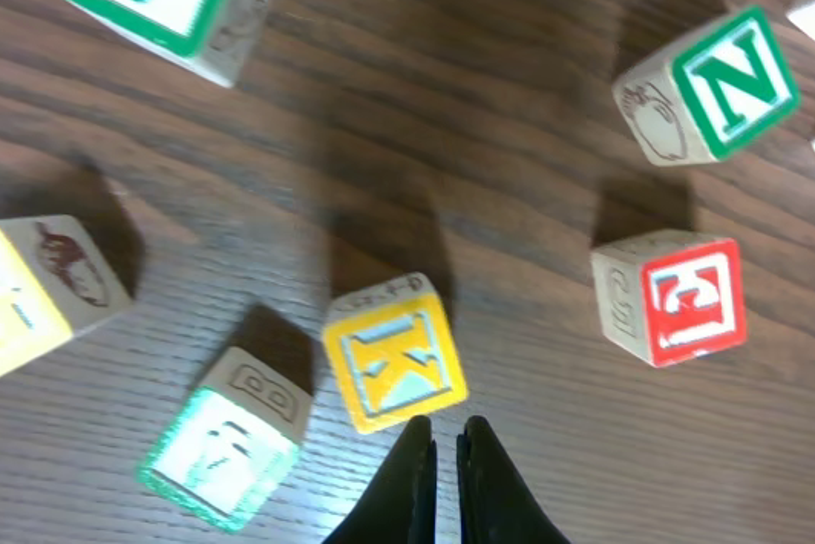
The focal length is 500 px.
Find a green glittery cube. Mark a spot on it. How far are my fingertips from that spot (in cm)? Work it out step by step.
Where the fingertips would meet: at (438, 445), depth ≈ 9.5 cm
Green glittery cube: at (219, 460), depth ≈ 12.2 cm
Forward = object depth - fingertip depth = 12.2 - 9.5 = 2.7 cm
Right of the fingertips ≈ -5.4 cm
Down from the fingertips ≈ 1.4 cm
Straight-line distance = sqrt(forward^2 + right^2 + down^2) = sqrt(2.7^2 + (-5.4)^2 + 1.4^2) = 6.2 cm
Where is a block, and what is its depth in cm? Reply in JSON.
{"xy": [36, 290], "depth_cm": 11.0}
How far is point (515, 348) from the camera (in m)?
0.161
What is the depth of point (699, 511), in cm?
18.1
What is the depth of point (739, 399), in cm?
17.6
